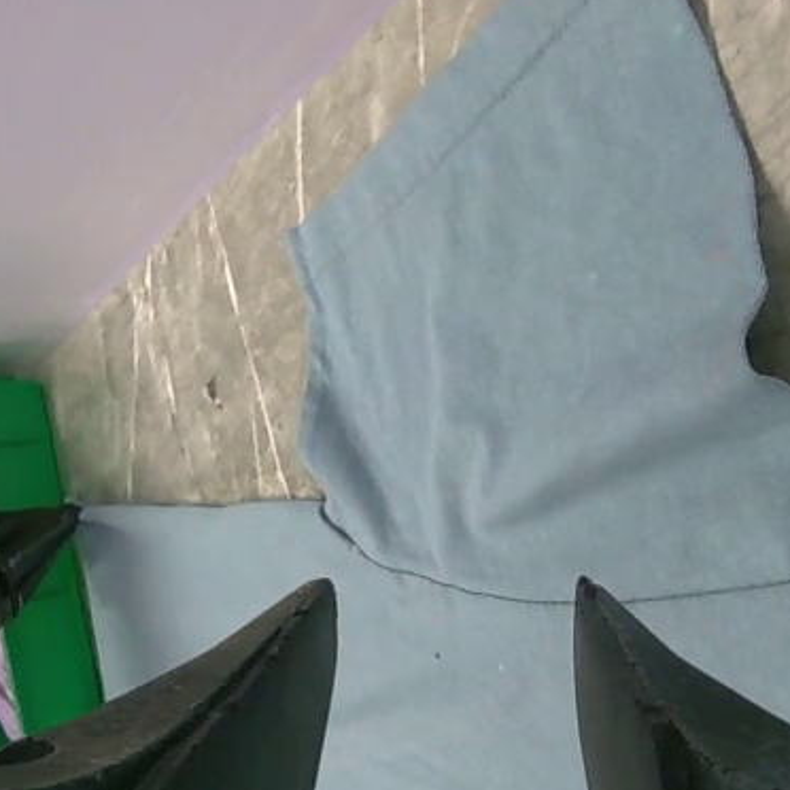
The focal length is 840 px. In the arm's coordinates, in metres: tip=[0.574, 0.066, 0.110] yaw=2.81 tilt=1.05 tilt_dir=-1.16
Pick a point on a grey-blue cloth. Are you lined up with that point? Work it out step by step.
Grey-blue cloth: at (538, 413)
Spot straight below the gripper: (738, 529)
Error right in the image: about -0.069 m
Error up in the image: about 0.024 m
Image right, in the arm's axes = (cos(yaw), sin(yaw)) = (cos(2.81), sin(2.81)) = (-0.946, 0.326)
Image up, in the arm's axes = (-sin(yaw), cos(yaw)) = (-0.326, -0.946)
Move = error right * image right + error up * image up = -0.069 * (-0.946, 0.326) + 0.024 * (-0.326, -0.946) = (0.057, -0.045) m
Goal = tip + move = (0.574, 0.066) + (0.057, -0.045) = (0.631, 0.021) m
Distance to move = sqrt(0.057^2 + (-0.045)^2) = 0.073 m
Lined up (within 0.02 m)? 0.073 >= 0.02, so no
